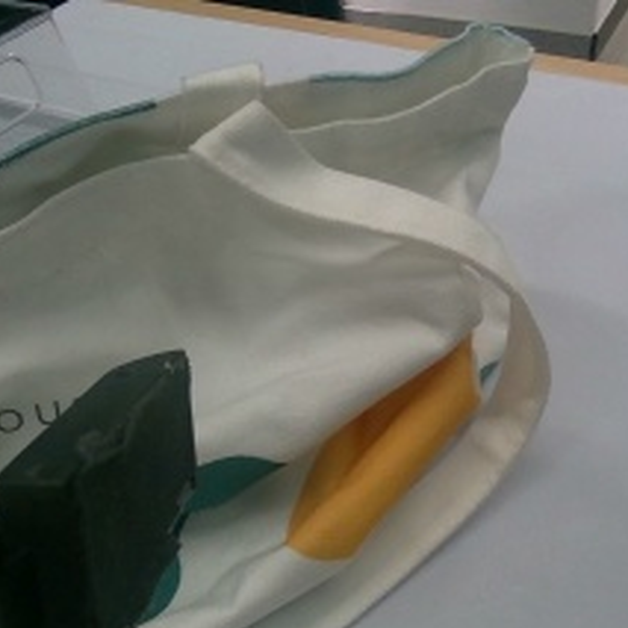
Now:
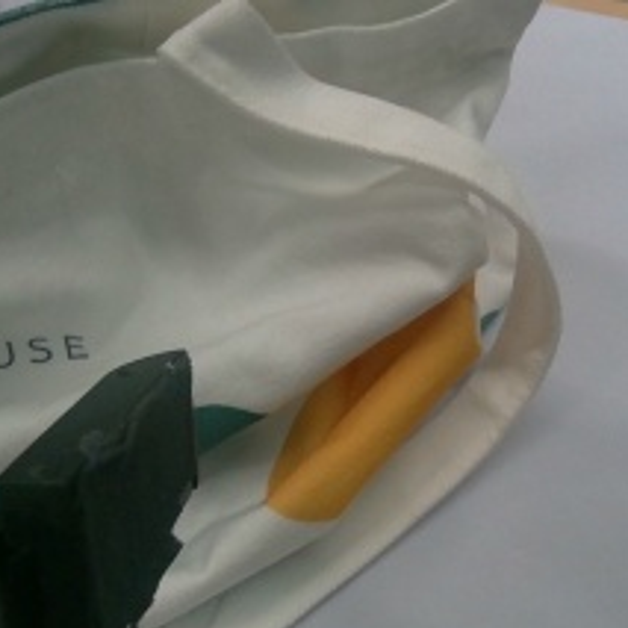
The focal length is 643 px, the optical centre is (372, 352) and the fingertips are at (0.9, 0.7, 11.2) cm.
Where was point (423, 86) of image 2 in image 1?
[421, 163]
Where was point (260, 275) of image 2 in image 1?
[279, 338]
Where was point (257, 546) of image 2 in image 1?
[280, 583]
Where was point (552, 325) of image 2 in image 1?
[543, 376]
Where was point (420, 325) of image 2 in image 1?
[423, 379]
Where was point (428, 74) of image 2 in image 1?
[426, 152]
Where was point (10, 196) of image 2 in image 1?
[66, 275]
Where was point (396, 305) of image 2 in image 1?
[400, 362]
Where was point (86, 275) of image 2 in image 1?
[124, 341]
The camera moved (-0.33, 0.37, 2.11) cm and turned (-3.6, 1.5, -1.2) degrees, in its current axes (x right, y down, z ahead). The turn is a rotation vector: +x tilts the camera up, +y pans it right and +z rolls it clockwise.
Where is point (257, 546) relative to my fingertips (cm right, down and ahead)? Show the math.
Match in image 1: (280, 583)
Lens distortion: small
Without the rotation = (280, 583) rotated by (3.6, -1.5, 1.2) degrees = (260, 537)
Parallax in y = 537 − 546 = -9 px, too small to triangulate
Depth ≈ 17.9 cm
Right of the camera = (x − centre x) × depth ÷ focal length = (257 − 372) × 17.9 ÷ 643 = -3.2 cm
Down from the camera = (y − centre y) × depth ÷ focal length = (546 − 352) × 17.9 ÷ 643 = 5.4 cm
Offset = (right, down, depth) − fingertips = (-3.2, 5.4, 17.9) − (0.9, 0.7, 11.2) = (-4.1, 4.7, 6.7) cm
Between the fingers? no
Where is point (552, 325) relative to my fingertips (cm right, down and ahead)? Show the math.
Match in image 1: (543, 376)
Lens distortion: small
Without the rotation = (543, 376) rotated by (3.6, -1.5, 1.2) degrees = (525, 339)
Parallax in x = 525 − 552 = -27 px
Pixels from centre = 525 − 372 = 153 px
Depth = (focal length × move right − pixels from centre × move ahead) ÷ parallax = (643 × (-0.33) − 153 × 2.11) ÷ (-27) = (-212.19 − 322.83) ÷ (-27) = -535.02 ÷ (-27) = 19.8 cm
Right of the camera = (x − centre x) × depth ÷ focal length = (552 − 372) × 19.8 ÷ 643 = 5.5 cm
Down from the camera = (y − centre y) × depth ÷ focal length = (325 − 352) × 19.8 ÷ 643 = -0.8 cm
Offset = (right, down, depth) − fingertips = (5.5, -0.8, 19.8) − (0.9, 0.7, 11.2) = (4.6, -1.5, 8.6) cm
Between the fingers? no
